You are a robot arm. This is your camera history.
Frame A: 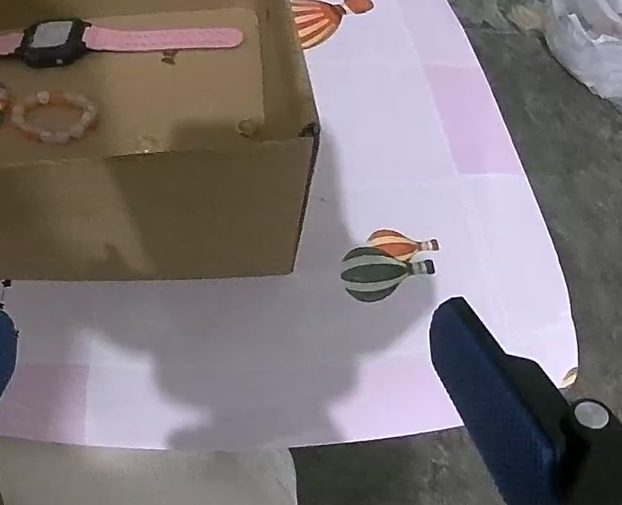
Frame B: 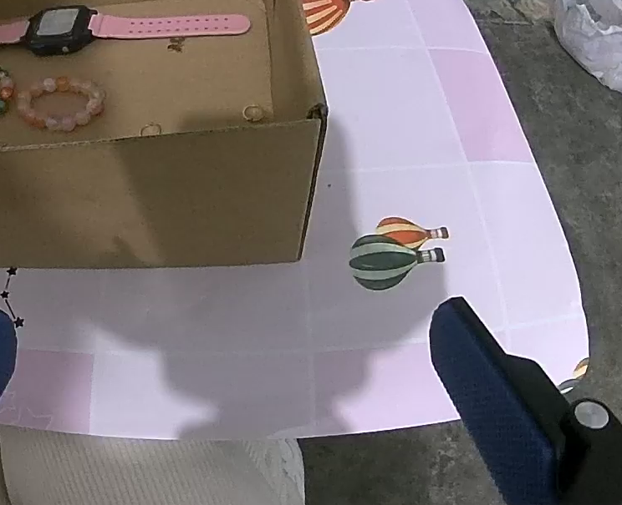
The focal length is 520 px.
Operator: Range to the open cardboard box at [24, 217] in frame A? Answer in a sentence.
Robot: The distance between the lens and the open cardboard box at [24, 217] in frame A is 7.2 inches.
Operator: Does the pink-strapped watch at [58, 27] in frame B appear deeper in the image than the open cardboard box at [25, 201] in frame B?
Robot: Yes
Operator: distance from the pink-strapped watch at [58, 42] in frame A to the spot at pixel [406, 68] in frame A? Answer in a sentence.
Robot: The actual distance between the pink-strapped watch at [58, 42] in frame A and the spot at pixel [406, 68] in frame A is close to 9.6 inches.
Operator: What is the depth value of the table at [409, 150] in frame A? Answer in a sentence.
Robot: The table at [409, 150] in frame A sits 11.9 inches from the camera.
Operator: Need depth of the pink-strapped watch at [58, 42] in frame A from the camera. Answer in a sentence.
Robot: The estimated depth of the pink-strapped watch at [58, 42] in frame A from the camera is 11.8 inches.
